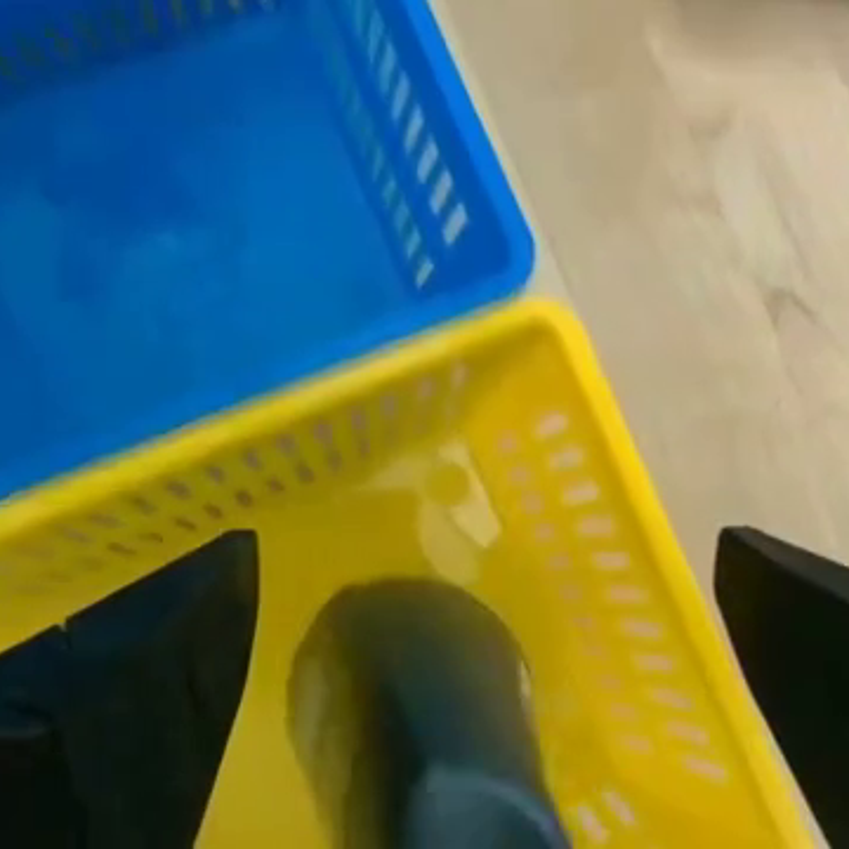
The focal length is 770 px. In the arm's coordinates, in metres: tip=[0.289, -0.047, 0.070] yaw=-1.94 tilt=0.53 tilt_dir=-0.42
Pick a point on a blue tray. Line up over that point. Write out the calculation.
Blue tray: pixel (43, 220)
Spot straight below the gripper: (445, 559)
Offset right in the image ≈ -0.098 m
Offset up in the image ≈ 0.081 m
Image right, in the arm's axes = (cos(yaw), sin(yaw)) = (cos(-1.94), sin(-1.94)) = (-0.361, -0.933)
Image up, in the arm's axes = (-sin(yaw), cos(yaw)) = (0.933, -0.361)
Move = offset right * image right + offset up * image up = -0.098 * (-0.361, -0.933) + 0.081 * (0.933, -0.361) = (0.111, 0.062) m
Target = tip + move = (0.289, -0.047) + (0.111, 0.062) = (0.400, 0.015) m
Distance to move = sqrt(0.111^2 + 0.062^2) = 0.127 m
Already lined up (within 0.02 m)? 0.127 >= 0.02, so no
